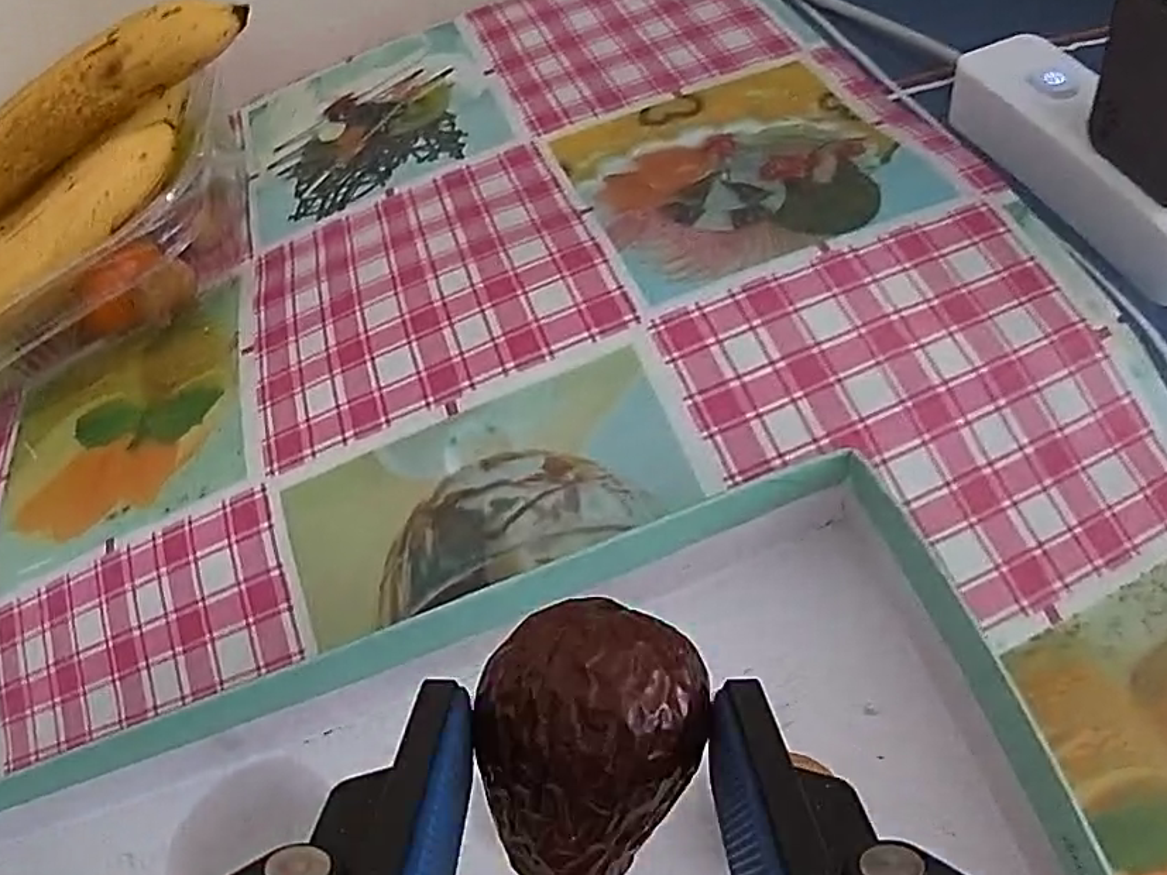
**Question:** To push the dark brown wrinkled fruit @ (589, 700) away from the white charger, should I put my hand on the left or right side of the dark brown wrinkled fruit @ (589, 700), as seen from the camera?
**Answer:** right

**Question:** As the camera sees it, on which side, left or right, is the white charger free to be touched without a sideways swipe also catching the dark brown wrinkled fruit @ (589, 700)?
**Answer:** right

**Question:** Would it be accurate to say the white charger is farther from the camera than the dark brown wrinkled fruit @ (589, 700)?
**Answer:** yes

